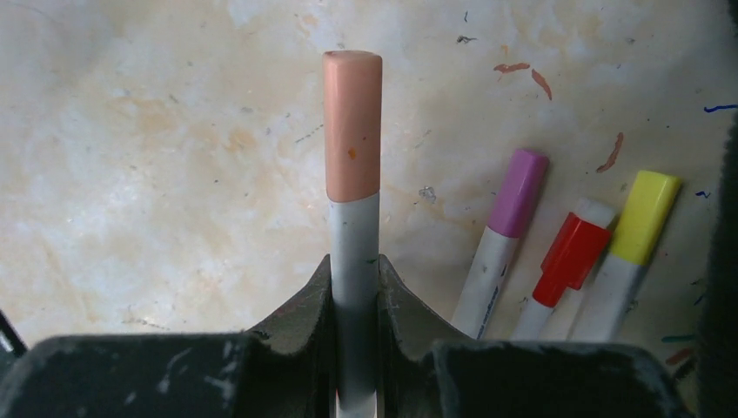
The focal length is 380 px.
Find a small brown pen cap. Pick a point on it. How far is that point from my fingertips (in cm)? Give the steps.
Where the fingertips would meet: pixel (359, 263), depth ≈ 14.9 cm
Small brown pen cap: pixel (352, 67), depth ≈ 7.4 cm
Forward = object depth - fingertip depth = 7.4 - 14.9 = -7.5 cm
Right of the fingertips ≈ 0.1 cm
Down from the fingertips ≈ -4.9 cm
Distance = √(forward² + right² + down²) = √((-7.5)² + 0.1² + (-4.9)²) = 9.0 cm
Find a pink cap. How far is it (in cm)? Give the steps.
Pixel: (516, 196)
Edge pixels: (503, 234), (532, 151)
Span in the image = √((532 - 503)² + (234 - 151)²) = 88 px
Real span ≈ 3.0 cm
Depth = focal length × real span / span in the image = 380 × 3.0 / 88 = 13.0 cm
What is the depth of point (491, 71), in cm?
13.4
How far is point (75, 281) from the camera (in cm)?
21.1
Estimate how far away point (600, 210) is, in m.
0.12
